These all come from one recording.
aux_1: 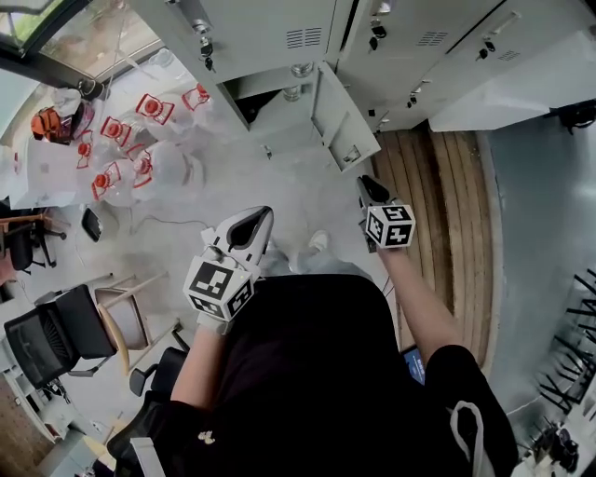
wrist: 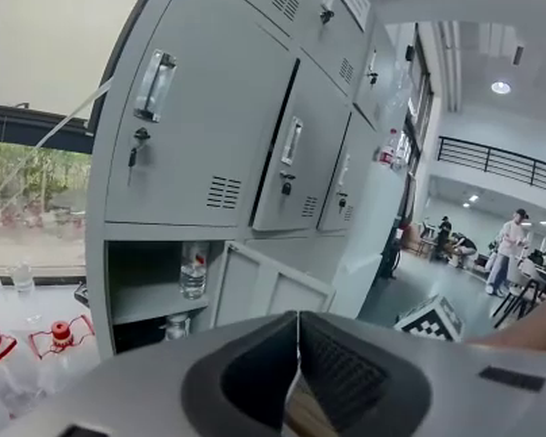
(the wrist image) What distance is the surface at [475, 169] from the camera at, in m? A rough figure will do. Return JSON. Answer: {"estimate_m": 3.39}
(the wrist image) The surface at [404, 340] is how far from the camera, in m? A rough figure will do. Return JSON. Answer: {"estimate_m": 0.06}
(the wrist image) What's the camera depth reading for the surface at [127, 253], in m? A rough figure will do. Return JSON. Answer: {"estimate_m": 0.60}
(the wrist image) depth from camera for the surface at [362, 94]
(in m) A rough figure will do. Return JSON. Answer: {"estimate_m": 0.62}
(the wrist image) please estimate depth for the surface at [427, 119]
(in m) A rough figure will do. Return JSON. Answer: {"estimate_m": 3.95}
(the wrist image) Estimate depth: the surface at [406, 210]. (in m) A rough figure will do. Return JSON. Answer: {"estimate_m": 2.34}
